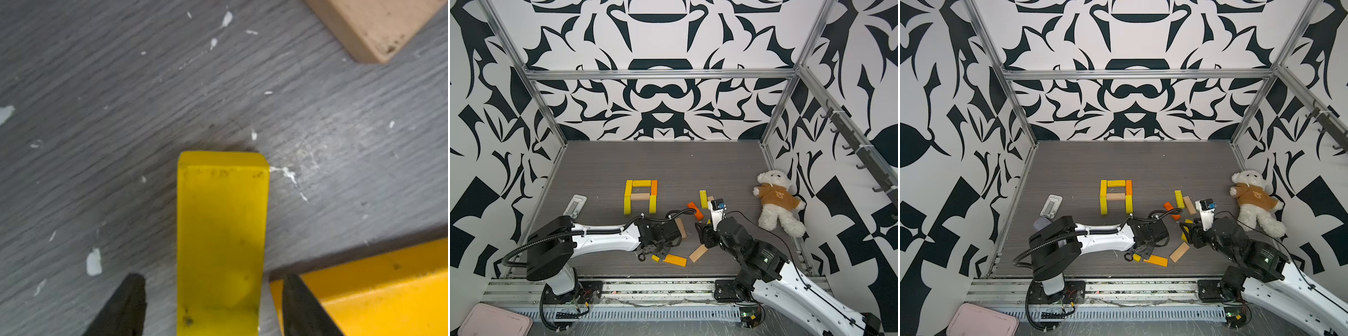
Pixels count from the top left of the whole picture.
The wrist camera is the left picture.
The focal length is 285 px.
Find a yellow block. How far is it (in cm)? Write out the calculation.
Position in the image: (221, 239)
Opposite edges: (177, 273), (263, 273)
Size in pixels = 263 - 177 = 86 px
Physical size ≈ 2.9 cm
Distance from the camera = focal length × physical size / size in pixels = 285 × 2.9 / 86 = 9.6 cm
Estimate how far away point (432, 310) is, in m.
0.100
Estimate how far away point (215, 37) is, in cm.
9.4
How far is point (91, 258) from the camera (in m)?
0.110
